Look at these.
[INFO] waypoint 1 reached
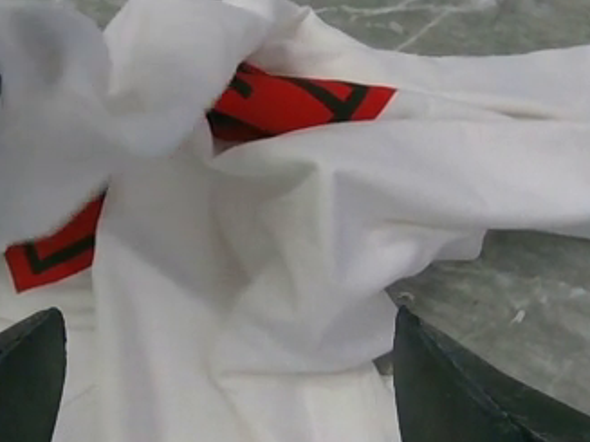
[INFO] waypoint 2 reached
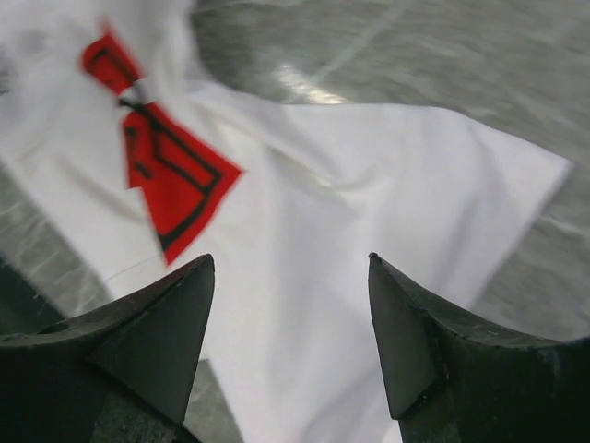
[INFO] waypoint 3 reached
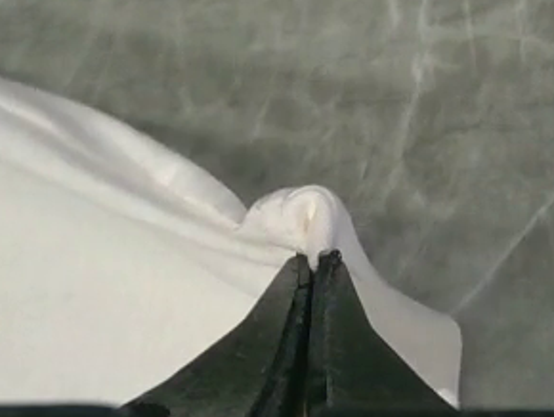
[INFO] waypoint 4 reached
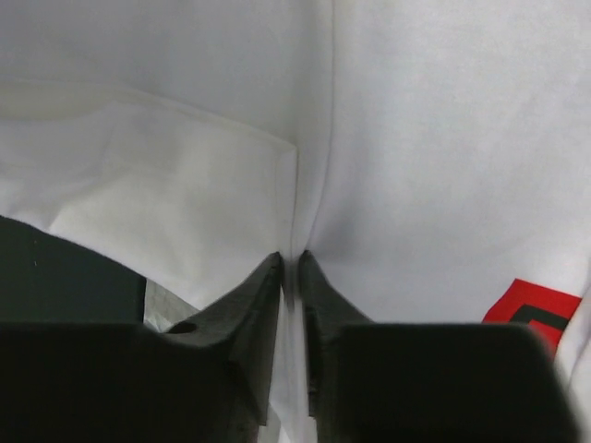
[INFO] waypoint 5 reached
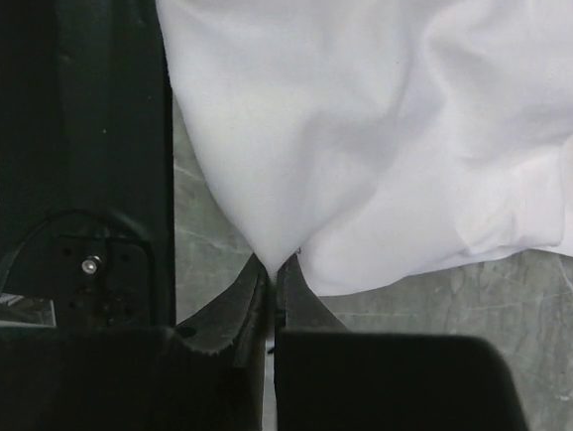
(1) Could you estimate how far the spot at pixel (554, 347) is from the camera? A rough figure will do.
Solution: Approx. 261 millimeters.
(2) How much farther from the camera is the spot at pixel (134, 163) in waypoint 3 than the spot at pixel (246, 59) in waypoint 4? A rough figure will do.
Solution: 120 millimeters.
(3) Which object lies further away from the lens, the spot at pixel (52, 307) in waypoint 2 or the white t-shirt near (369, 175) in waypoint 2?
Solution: The spot at pixel (52, 307) in waypoint 2.
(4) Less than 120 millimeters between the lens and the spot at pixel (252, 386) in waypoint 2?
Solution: No.
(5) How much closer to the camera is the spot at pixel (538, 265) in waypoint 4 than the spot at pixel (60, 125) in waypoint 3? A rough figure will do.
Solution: 118 millimeters.
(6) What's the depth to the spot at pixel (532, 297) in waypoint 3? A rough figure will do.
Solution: Approx. 252 millimeters.
